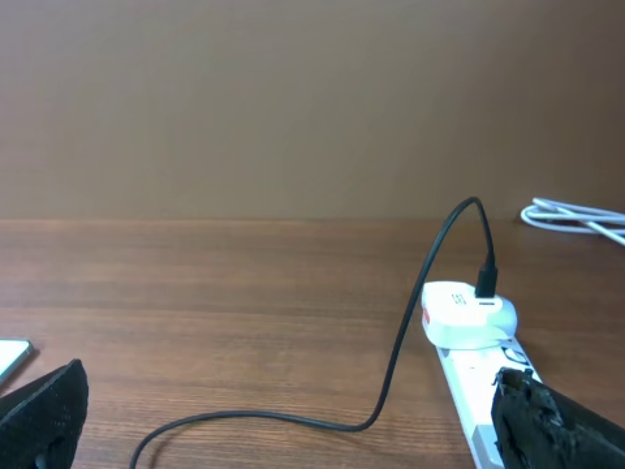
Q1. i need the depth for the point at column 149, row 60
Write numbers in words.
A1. Fifty-four centimetres.

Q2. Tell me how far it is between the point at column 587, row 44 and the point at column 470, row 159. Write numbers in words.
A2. Nineteen centimetres.

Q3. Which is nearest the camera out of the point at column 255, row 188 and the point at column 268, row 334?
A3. The point at column 268, row 334.

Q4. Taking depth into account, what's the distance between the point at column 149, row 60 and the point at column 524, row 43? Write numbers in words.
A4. Forty-eight centimetres.

